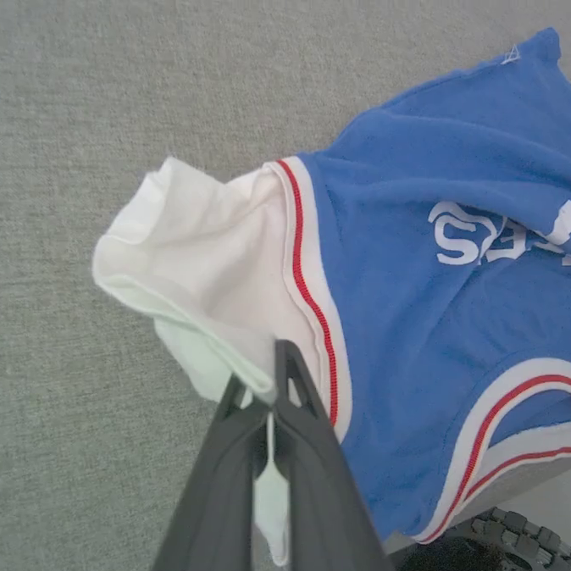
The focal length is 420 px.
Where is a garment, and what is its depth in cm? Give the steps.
Location: (488, 278)
Edges: (349, 123), (498, 474)
Size in the image = √((498 - 349)² + (474 - 123)²) = 381 px
Physical size ≈ 20.7 cm
Distance from the camera = focal length × physical size / size in the image = 420 × 20.7 / 381 = 22.8 cm
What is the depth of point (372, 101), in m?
0.231
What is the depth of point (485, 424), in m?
0.217
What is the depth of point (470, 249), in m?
0.222
